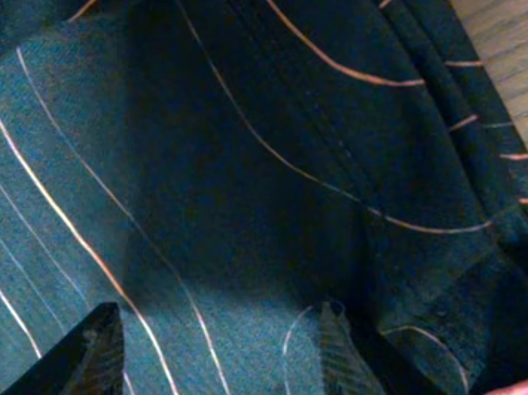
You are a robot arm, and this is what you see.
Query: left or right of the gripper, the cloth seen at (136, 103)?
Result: left
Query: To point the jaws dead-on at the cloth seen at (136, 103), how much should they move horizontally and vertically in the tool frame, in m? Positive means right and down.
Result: -0.016, -0.043
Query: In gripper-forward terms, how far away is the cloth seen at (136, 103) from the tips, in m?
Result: 0.016
